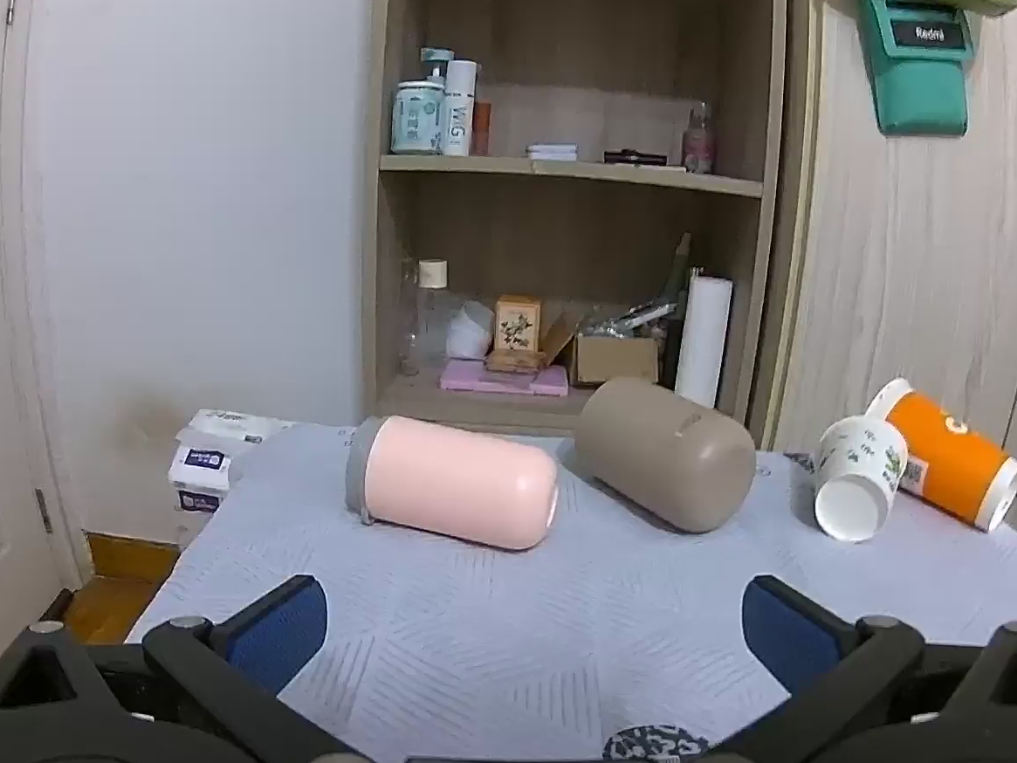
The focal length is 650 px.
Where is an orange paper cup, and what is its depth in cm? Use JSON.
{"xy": [952, 455], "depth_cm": 41.8}
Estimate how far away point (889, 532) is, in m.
0.405
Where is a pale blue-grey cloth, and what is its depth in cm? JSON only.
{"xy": [520, 660], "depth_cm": 27.9}
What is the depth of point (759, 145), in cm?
70.5
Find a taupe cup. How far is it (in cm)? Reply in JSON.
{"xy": [664, 452], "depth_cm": 37.9}
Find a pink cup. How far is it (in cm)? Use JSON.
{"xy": [459, 481], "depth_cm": 35.1}
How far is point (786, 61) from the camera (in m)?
0.643
